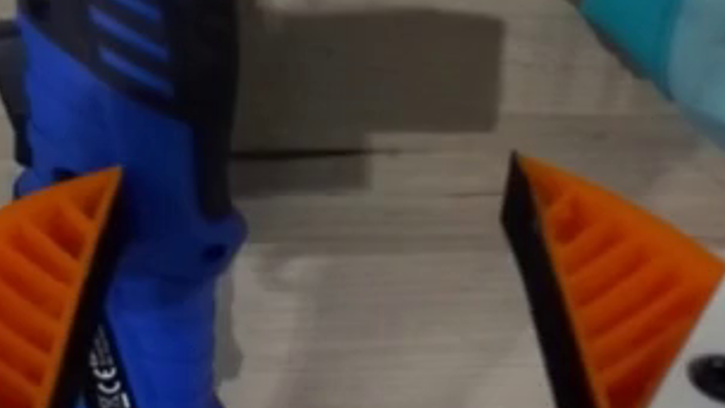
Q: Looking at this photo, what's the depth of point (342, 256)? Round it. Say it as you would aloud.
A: Ten inches.
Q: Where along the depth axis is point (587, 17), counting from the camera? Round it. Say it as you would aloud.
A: Nine inches.
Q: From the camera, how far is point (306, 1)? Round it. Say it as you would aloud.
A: Nine inches.
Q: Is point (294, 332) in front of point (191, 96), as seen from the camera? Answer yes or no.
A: No.
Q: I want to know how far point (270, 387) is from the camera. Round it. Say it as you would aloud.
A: Eleven inches.
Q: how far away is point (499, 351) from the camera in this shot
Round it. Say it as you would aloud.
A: Twelve inches.
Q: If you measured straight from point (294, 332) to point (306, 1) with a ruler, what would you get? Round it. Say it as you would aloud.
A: Four inches.
